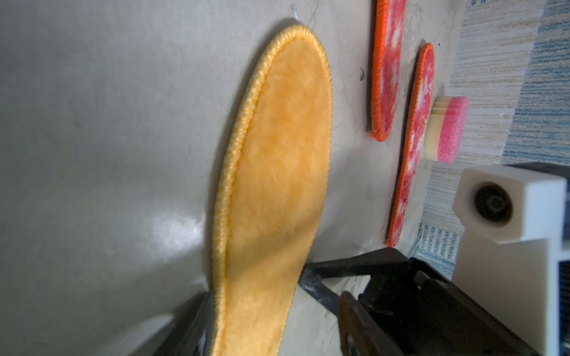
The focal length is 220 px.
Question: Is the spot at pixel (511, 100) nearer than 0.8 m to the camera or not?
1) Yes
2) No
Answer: 1)

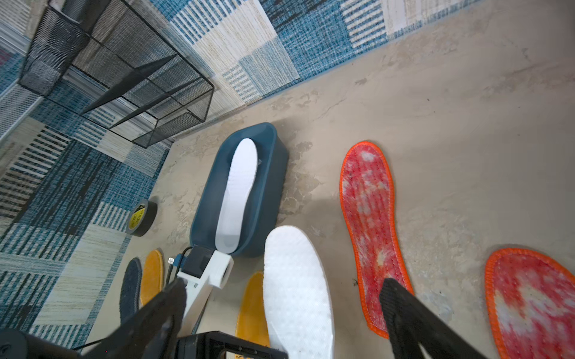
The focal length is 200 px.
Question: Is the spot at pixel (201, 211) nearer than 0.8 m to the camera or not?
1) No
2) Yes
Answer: 2)

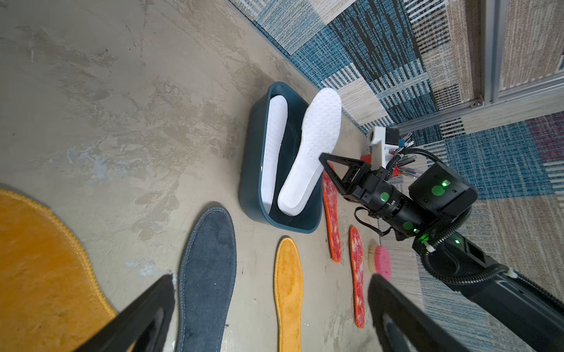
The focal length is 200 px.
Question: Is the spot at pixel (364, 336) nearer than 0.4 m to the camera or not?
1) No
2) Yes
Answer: 1)

